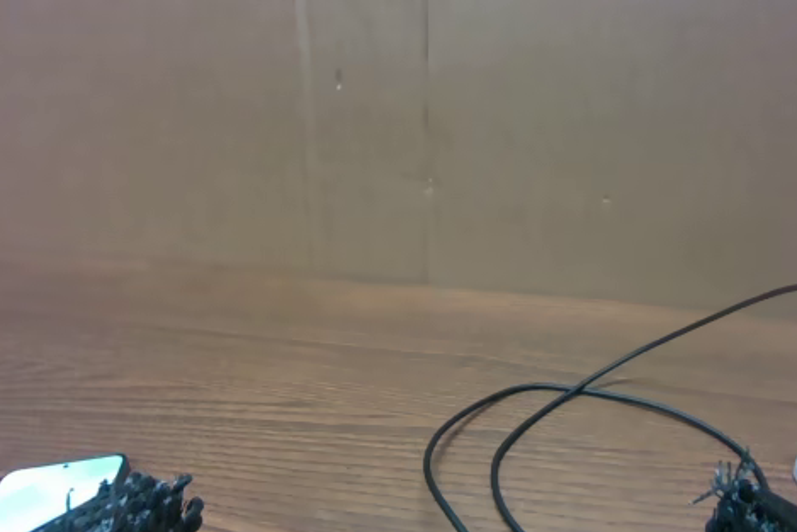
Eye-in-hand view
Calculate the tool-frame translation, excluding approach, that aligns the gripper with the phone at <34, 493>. left by 10.3 inches, down by 7.1 inches
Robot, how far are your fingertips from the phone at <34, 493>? approximately 14.5 inches
